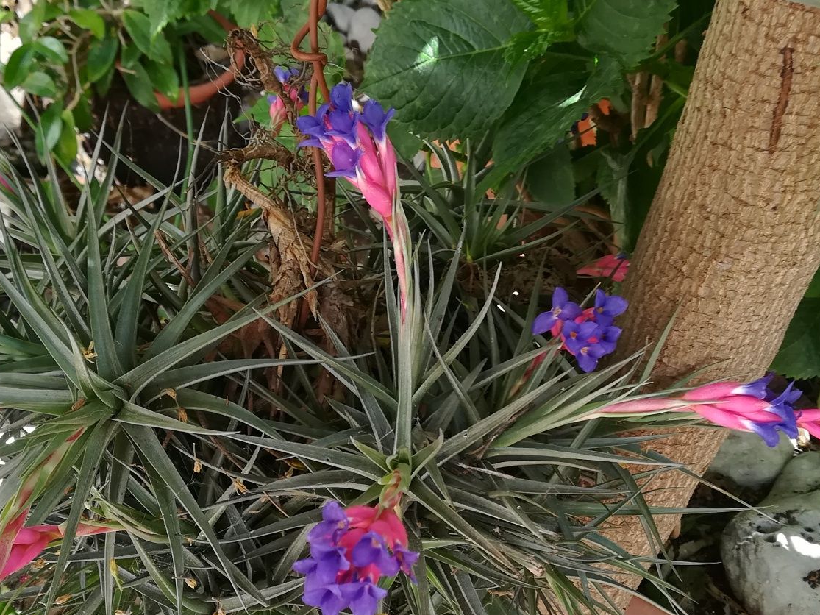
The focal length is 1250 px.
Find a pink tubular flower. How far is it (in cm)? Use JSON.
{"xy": [727, 407], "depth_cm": 43.4}
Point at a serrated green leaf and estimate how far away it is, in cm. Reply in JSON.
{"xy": [448, 54], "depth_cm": 50.8}
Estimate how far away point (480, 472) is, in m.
0.468
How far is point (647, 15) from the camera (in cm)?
48.9
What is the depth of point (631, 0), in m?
0.491
